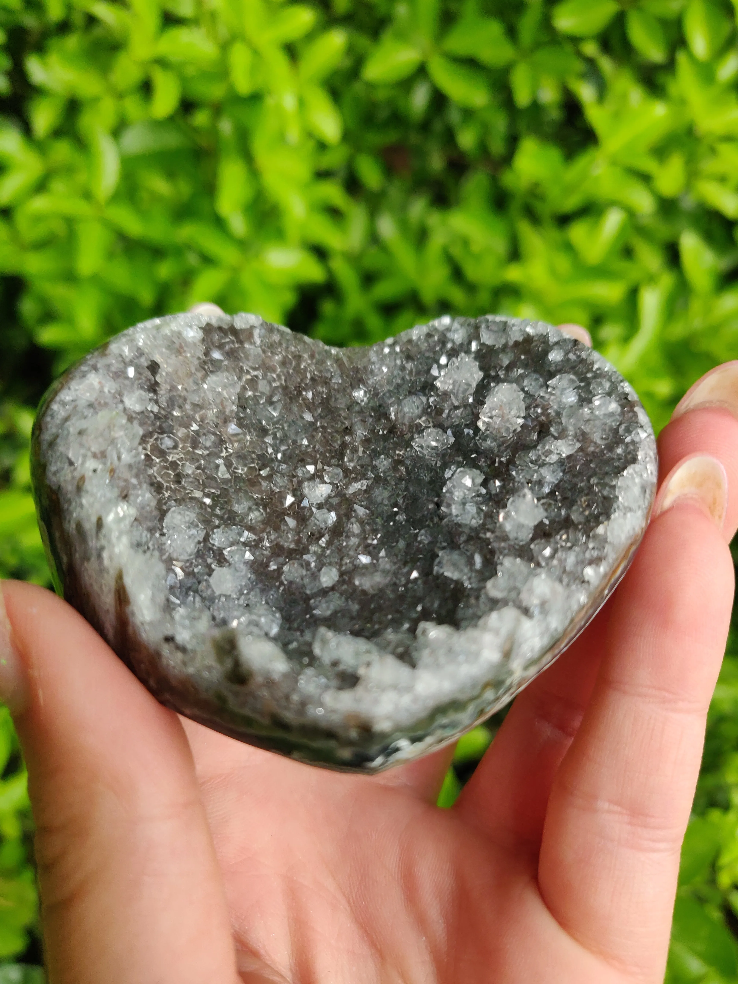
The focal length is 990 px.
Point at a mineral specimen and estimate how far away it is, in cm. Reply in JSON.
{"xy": [338, 520], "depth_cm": 13.8}
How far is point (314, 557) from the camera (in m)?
0.134
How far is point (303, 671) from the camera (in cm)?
12.2
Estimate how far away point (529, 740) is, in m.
0.170
